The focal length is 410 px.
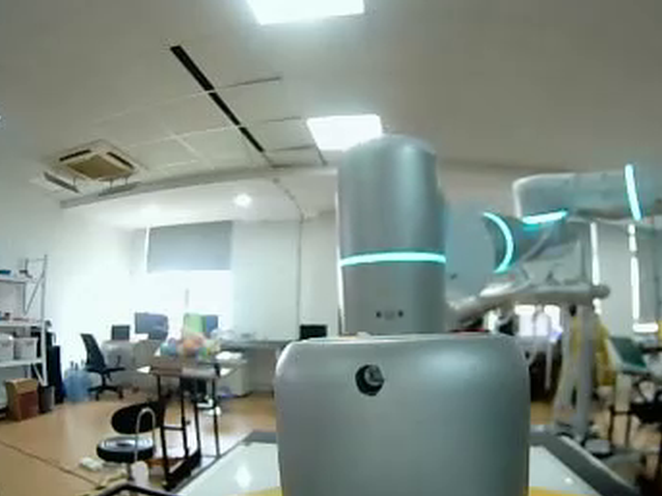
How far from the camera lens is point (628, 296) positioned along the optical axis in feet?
12.798

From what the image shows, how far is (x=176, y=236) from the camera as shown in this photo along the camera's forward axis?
220.46 inches

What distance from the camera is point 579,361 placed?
1994 mm

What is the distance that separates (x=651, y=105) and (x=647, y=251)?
7.940 ft

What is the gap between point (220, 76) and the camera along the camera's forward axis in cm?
261.3

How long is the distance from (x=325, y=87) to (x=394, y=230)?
8.928ft

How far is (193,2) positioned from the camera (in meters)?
1.844

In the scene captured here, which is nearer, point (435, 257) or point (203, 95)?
point (435, 257)

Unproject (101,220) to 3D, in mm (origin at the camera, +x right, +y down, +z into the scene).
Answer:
(-3362, -516, 5287)

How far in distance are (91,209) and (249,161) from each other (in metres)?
2.539

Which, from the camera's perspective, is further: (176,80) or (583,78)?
(176,80)

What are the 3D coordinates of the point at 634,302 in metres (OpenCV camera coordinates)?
(3.561, 0.531, 3.859)

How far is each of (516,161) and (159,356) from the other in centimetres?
356.0

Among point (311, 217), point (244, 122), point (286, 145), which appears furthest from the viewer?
point (311, 217)

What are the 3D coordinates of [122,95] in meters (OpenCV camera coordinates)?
(-1.614, -1.188, 2.666)

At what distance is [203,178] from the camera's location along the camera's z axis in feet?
14.481

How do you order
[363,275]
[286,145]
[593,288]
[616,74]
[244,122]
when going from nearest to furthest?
[363,275] < [593,288] < [616,74] < [244,122] < [286,145]

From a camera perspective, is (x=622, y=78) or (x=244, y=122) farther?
(x=244, y=122)

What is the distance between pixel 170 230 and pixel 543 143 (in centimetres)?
485.2

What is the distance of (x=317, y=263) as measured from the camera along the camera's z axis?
5262mm

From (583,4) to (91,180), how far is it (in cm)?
485.3

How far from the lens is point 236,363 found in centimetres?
258.0

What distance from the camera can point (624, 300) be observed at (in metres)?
3.911
